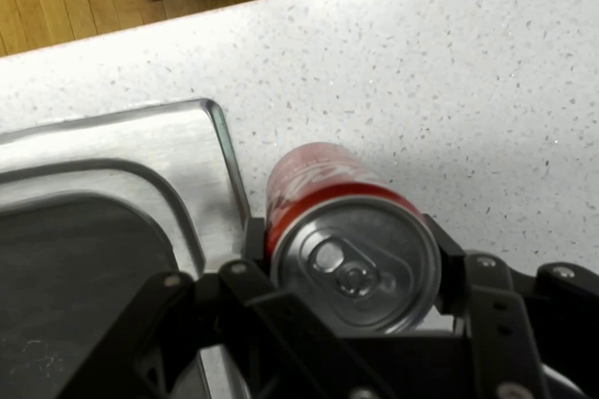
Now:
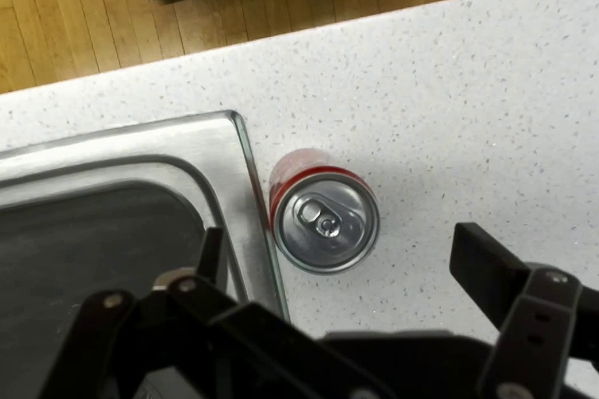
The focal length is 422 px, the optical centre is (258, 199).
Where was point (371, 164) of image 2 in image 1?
[393, 169]
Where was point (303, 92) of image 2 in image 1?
[302, 74]
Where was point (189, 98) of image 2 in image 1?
[150, 83]
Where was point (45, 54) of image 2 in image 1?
hidden
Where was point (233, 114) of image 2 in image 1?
[209, 104]
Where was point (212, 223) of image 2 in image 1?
[185, 248]
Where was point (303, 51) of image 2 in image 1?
[301, 18]
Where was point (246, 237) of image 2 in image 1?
hidden
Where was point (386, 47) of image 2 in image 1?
[413, 13]
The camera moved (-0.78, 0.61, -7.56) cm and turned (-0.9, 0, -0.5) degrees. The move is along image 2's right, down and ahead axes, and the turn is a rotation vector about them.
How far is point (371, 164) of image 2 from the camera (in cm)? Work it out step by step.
In image 1: (393, 169)
Lens distortion: small
Corrected for the turn = (393, 169) rotated by (0.9, 0, 0.5) degrees = (393, 164)
Parallax in x = 393 − 371 = 22 px
Pixels from centre = 393 − 258 = 135 px
Depth = (focal length × move right − pixels from centre × move ahead) ÷ parallax = (422 × (-0.78) − 135 × (-7.56)) ÷ 22 = (-329.16 − (-1020.6)) ÷ 22 = 691.44 ÷ 22 = 31.4 cm
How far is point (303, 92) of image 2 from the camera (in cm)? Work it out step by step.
In image 1: (302, 74)
Lens distortion: small
Corrected for the turn = (302, 74) rotated by (0.9, 0, 0.5) degrees = (303, 67)
Parallax in y = 67 − 92 = -25 px
Pixels from centre = 67 − 199 = -132 px
Depth = (focal length × move down − pixels from centre × move ahead) ÷ parallax = (422 × 0.61 − (-132) × (-7.56)) ÷ (-25) = (257.42 − 997.92) ÷ (-25) = -740.5 ÷ (-25) = 29.6 cm
